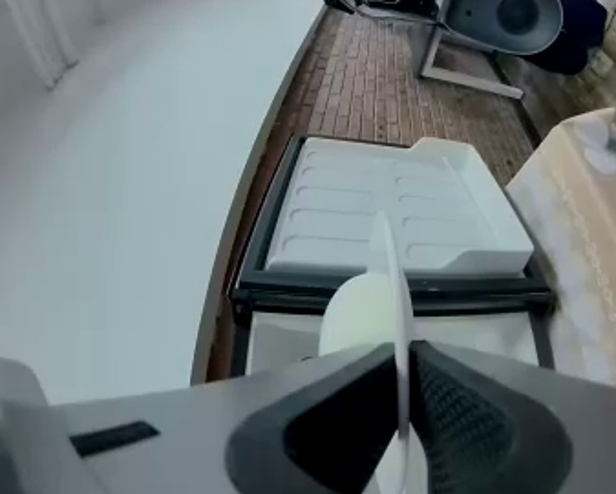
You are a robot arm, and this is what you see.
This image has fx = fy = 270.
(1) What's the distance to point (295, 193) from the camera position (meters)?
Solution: 0.50
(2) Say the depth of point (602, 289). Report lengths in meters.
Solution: 0.24
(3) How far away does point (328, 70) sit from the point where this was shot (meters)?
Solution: 1.42
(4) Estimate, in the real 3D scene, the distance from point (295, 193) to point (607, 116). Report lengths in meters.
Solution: 0.59
